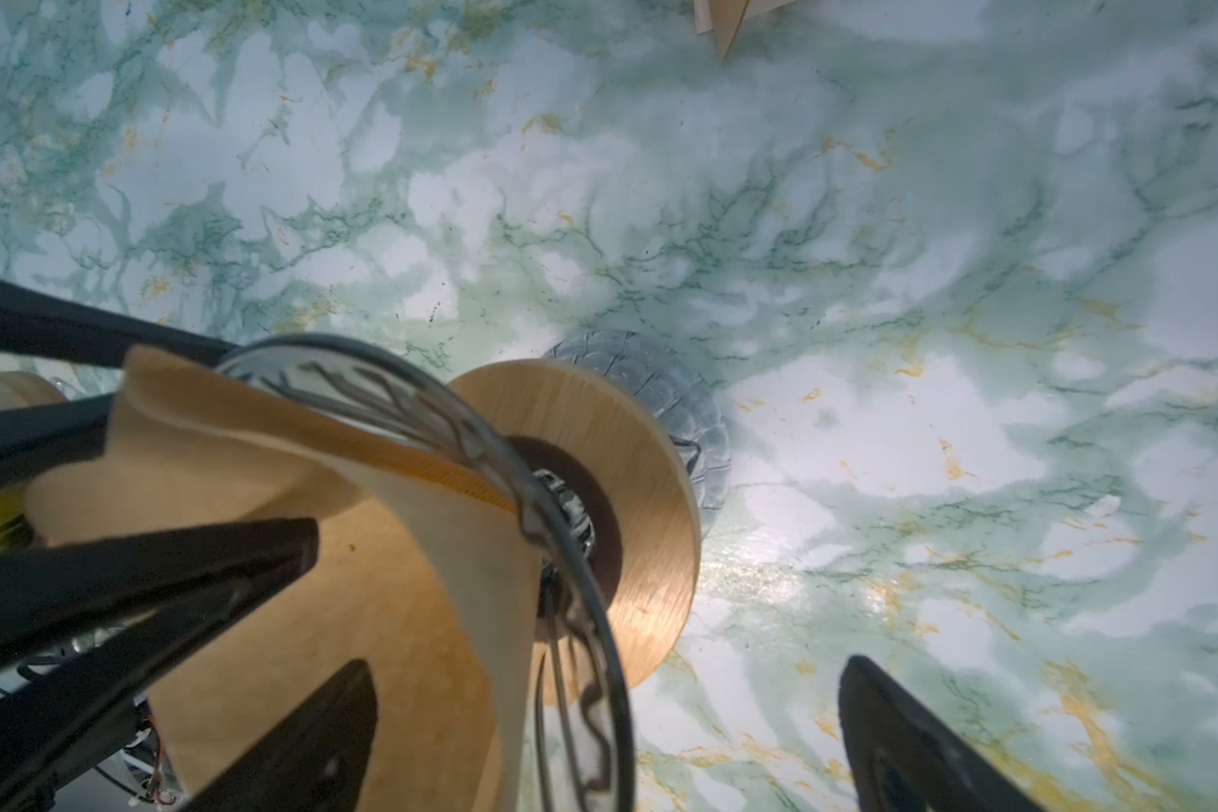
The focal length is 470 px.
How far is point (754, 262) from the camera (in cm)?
20.8
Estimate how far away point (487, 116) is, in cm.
23.7
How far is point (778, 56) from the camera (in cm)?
19.3
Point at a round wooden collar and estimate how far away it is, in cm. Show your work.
Pixel: (555, 408)
Edge pixels: (528, 360), (685, 622)
Size in pixels = sqrt((685 - 528)**2 + (622 - 360)**2) = 305 px
Actual size ~ 7.9 cm
Depth = focal length * actual size / size in pixels = 470 * 7.9 / 305 = 12.2 cm
